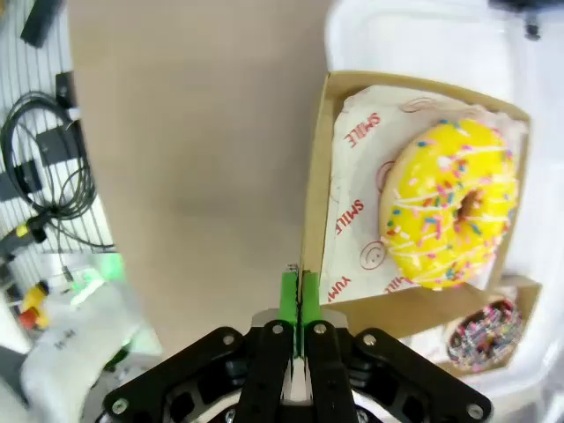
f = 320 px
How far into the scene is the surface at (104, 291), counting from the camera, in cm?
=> ~49.2 cm.
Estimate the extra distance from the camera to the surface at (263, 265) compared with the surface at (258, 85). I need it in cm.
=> ~6.7 cm.
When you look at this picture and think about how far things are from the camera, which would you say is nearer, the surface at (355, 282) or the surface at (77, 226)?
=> The surface at (355, 282).
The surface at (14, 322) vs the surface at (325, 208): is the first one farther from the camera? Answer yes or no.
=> Yes.
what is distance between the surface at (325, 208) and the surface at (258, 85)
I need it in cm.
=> ~13.8 cm.
